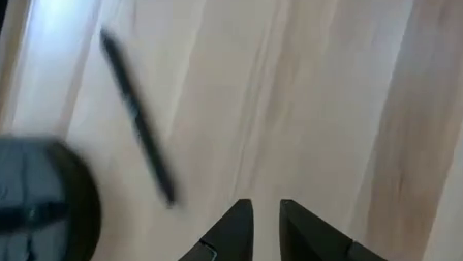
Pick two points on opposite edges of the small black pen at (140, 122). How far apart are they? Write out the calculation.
Real size ≈ 14.4 cm
Opposite edges: (104, 30), (173, 203)
Size in the image = √((173 - 104)² + (203 - 30)²) = 186 px
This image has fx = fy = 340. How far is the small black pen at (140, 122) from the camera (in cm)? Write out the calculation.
Depth = focal length × real size / size in the image = 340 × 14.4 / 186 = 26.3 cm
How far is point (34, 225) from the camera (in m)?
0.23
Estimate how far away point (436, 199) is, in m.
0.19
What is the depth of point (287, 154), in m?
0.21
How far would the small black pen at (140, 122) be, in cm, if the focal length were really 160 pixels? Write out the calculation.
Depth = focal length × real size / size in the image = 160 × 14.4 / 186 = 12.4 cm
